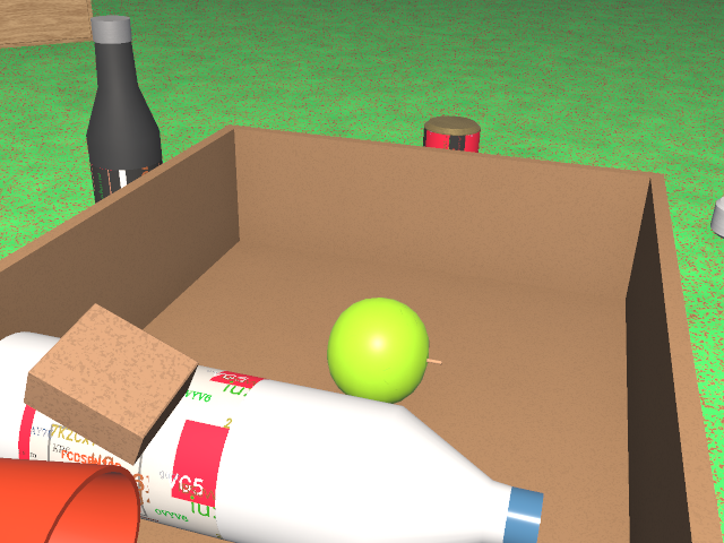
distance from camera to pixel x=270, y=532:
38.2 centimeters
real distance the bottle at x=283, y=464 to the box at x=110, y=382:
9.1 centimeters
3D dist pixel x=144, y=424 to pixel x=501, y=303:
40.1 centimeters
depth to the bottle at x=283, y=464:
37.7 centimeters
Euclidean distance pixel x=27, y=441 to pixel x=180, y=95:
100.7 centimeters
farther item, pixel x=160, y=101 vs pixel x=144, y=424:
pixel x=160, y=101
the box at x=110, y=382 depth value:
36.2 centimeters
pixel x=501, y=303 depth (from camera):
68.4 centimeters
